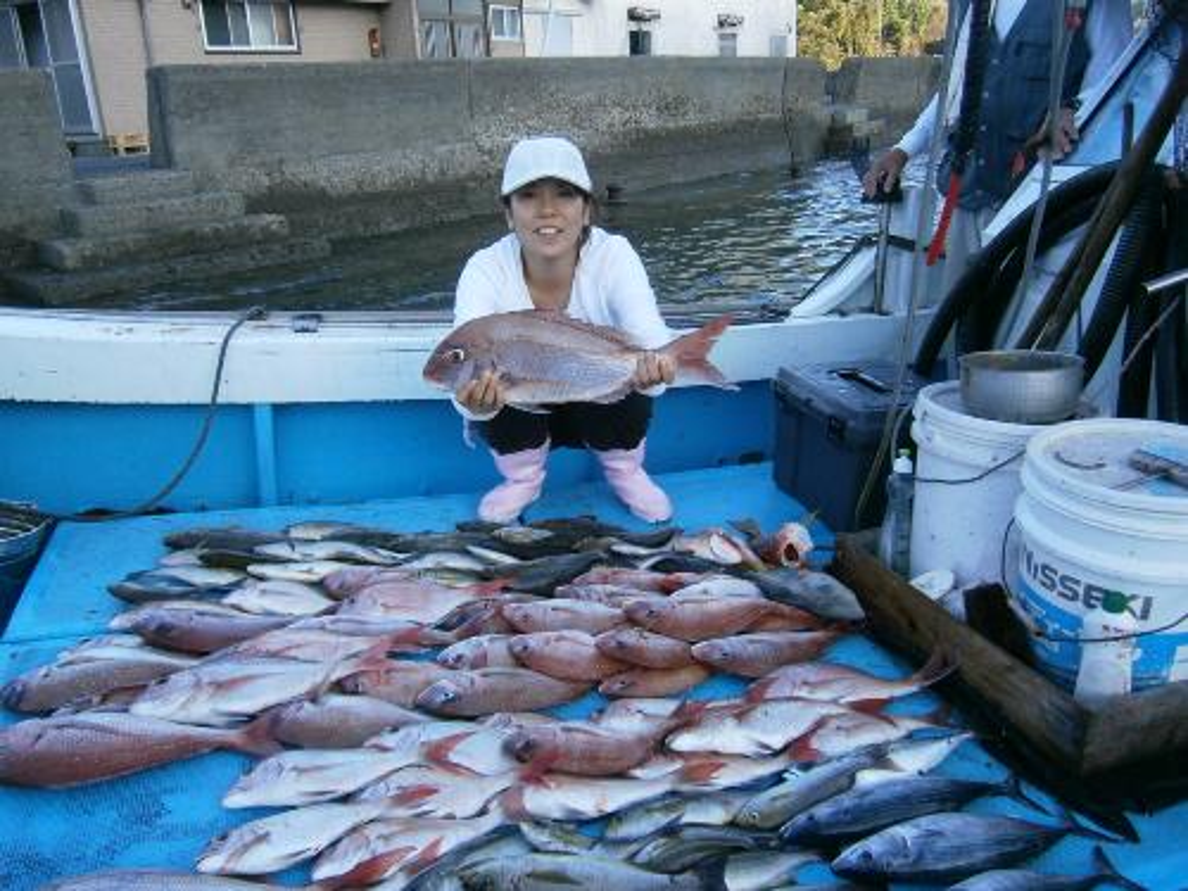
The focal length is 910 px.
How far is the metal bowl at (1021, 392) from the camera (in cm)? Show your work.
Edge pixels: (959, 387), (1082, 387)
Actual size ≈ 32.0 cm
Size in pixels = 1082 − 959 = 123 px
Distance = focal length × actual size ÷ size in pixels = 910 × 32.0 ÷ 123 = 236.7 cm
